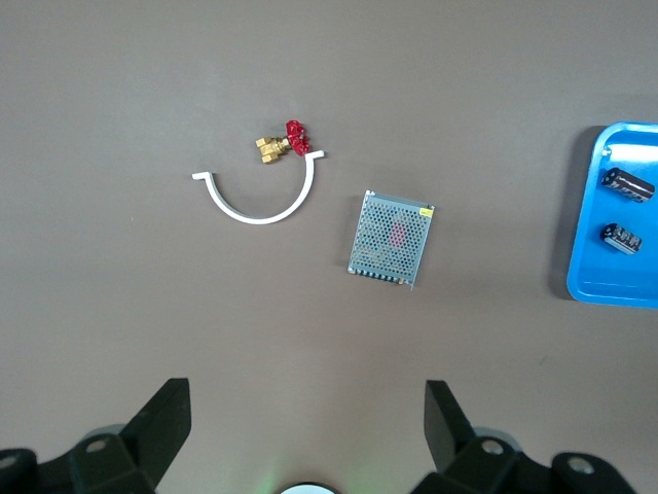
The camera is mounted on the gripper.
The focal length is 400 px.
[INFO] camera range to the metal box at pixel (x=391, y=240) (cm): 59
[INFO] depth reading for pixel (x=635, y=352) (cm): 65
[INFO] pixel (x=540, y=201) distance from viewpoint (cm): 60
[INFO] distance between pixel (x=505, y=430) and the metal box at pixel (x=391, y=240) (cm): 40
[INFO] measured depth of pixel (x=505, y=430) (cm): 68
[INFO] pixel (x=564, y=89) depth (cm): 57
